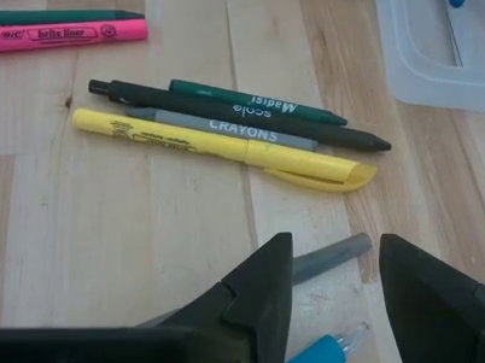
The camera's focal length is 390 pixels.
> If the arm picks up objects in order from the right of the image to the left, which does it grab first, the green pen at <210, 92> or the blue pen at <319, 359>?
the blue pen
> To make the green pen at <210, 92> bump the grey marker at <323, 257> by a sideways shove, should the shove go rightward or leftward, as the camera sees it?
rightward
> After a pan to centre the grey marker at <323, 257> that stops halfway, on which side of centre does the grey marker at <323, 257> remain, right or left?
right
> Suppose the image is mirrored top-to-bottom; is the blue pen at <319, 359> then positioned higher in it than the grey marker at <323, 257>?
yes
